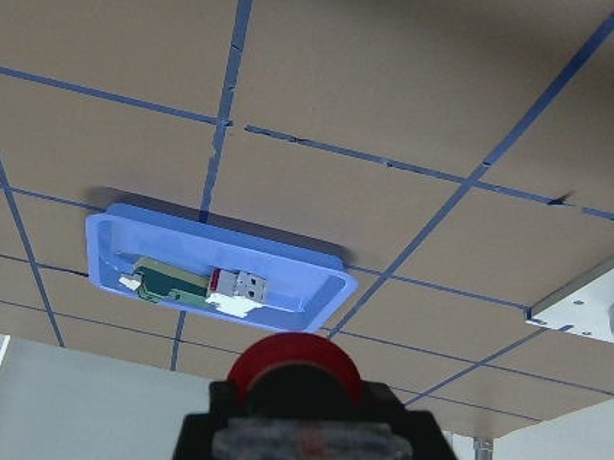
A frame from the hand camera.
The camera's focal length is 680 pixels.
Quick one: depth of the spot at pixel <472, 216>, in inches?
27.6

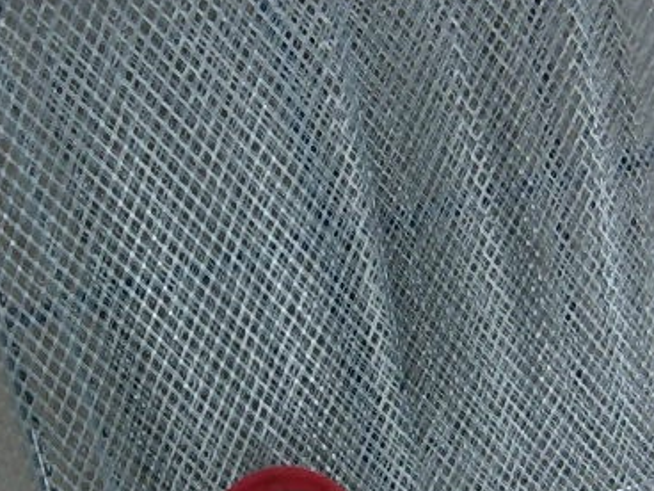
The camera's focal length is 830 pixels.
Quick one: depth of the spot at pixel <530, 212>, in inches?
13.1

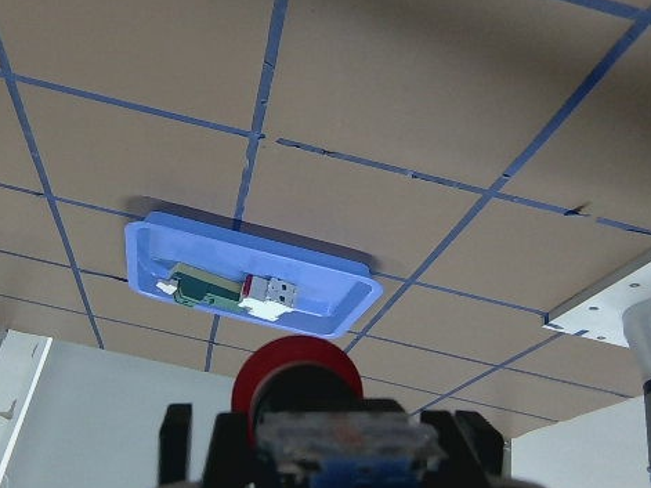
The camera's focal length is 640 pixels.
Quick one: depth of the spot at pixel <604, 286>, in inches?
30.2

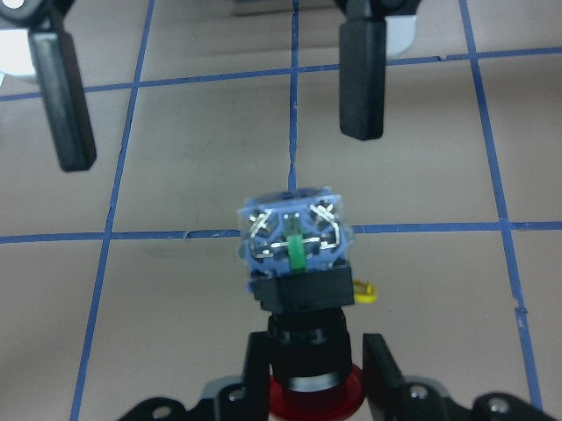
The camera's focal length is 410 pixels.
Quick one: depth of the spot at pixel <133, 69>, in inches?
24.5

